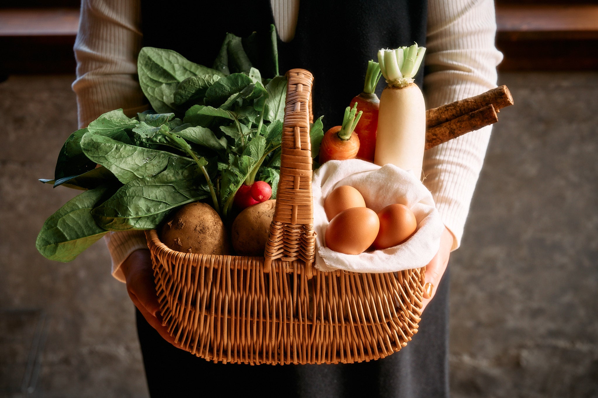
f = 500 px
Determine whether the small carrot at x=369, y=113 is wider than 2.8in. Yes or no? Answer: No.
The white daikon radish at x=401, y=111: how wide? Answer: 2.1in.
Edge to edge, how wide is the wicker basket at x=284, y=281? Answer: 11.9in.
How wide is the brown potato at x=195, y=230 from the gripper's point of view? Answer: 2.9in.
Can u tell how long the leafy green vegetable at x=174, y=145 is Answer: 13.4in.
